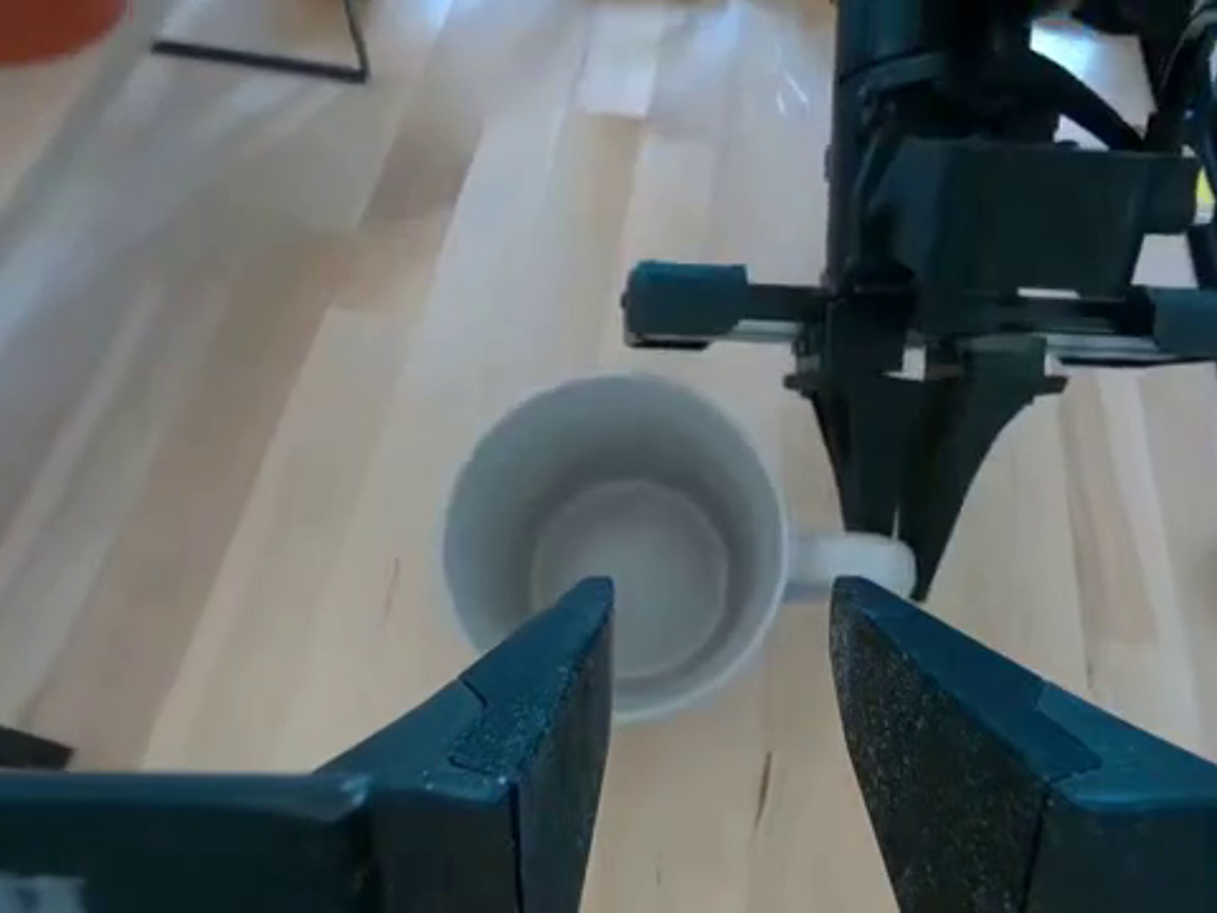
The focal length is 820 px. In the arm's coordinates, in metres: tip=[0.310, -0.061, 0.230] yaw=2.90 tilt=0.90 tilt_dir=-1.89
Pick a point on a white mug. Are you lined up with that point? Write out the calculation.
White mug: at (617, 485)
Going straight down, the gripper lands at: (611, 845)
Gap right in the image ≈ -0.005 m
Gap up in the image ≈ 0.104 m
Image right, in the arm's axes = (cos(yaw), sin(yaw)) = (cos(2.90), sin(2.90)) = (-0.971, 0.239)
Image up, in the arm's axes = (-sin(yaw), cos(yaw)) = (-0.239, -0.971)
Move = gap right × image right + gap up × image up = -0.005 × (-0.971, 0.239) + 0.104 × (-0.239, -0.971) = (-0.020, -0.102) m
New position = tip + move = (0.310, -0.061) + (-0.020, -0.102) = (0.290, -0.163) m
Distance to move = √((-0.020)² + (-0.102)²) = 0.104 m
Lined up (within 0.02 m)? 0.104 ≥ 0.02, so no
